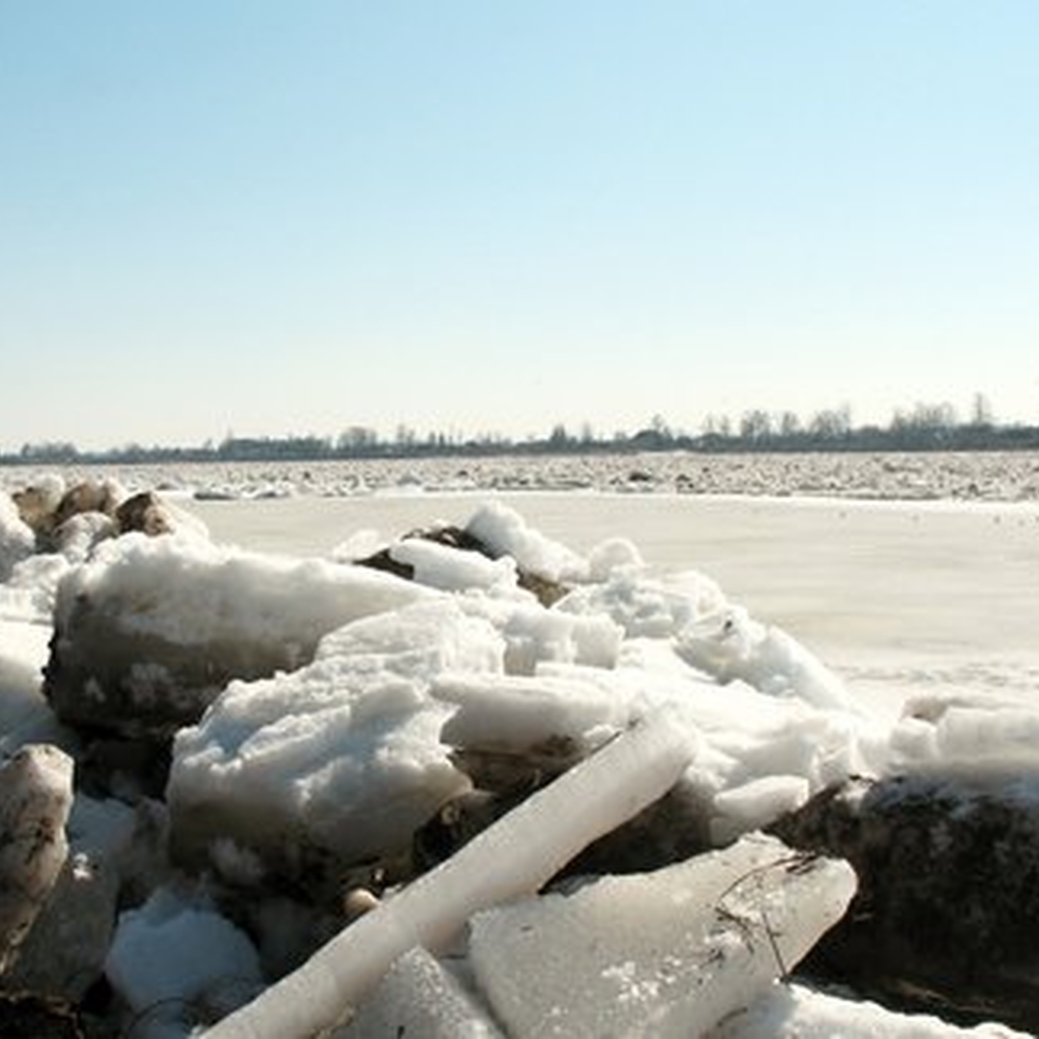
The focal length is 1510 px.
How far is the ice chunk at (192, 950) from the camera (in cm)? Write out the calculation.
Opposite edges: (103, 968), (262, 969)
True size ~ 31.2 cm
Size in pixels = sqrt((262 - 103)**2 + (969 - 968)**2) = 159 px
Depth = focal length * true size / size in pixels = 1510 * 31.2 / 159 = 296.3 cm
